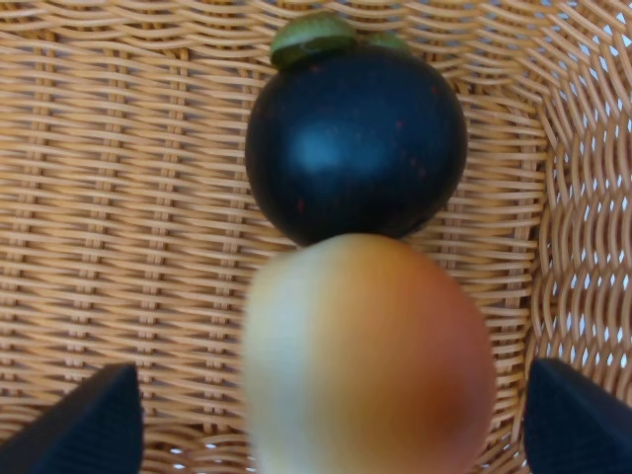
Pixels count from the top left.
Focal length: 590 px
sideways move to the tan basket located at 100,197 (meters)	left: 0.08
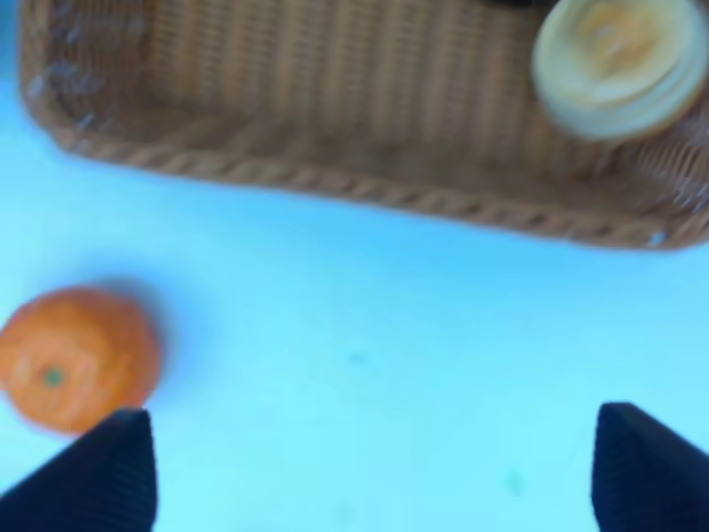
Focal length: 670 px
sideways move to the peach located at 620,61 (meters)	right: 0.11
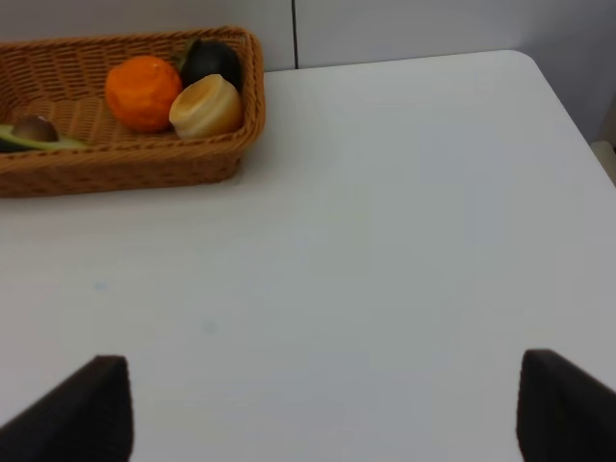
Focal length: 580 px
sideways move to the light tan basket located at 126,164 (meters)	left: 0.15
